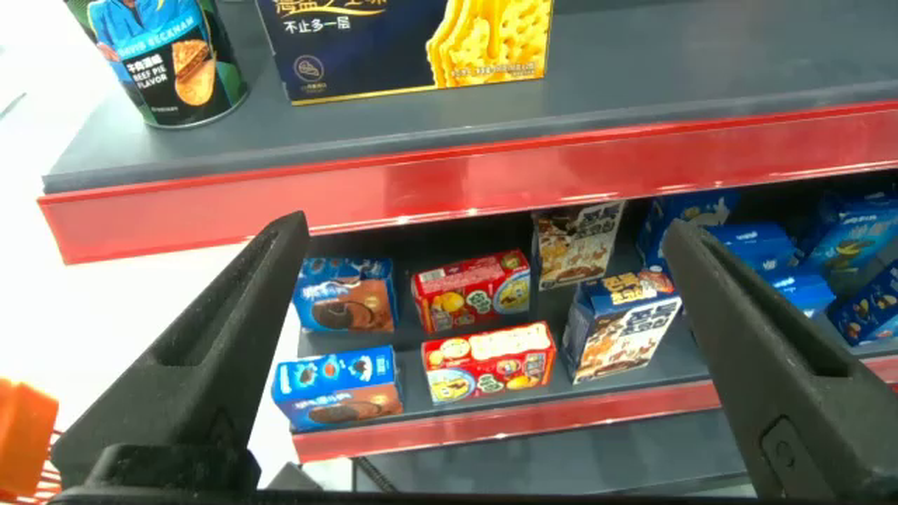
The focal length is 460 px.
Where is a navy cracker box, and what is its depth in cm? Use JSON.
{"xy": [357, 48], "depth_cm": 28.0}
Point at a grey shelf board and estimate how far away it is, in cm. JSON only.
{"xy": [668, 61], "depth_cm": 32.9}
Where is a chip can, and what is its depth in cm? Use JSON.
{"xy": [160, 37], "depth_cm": 25.4}
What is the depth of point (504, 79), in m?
0.313
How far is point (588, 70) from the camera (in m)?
0.321
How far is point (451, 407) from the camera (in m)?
0.576
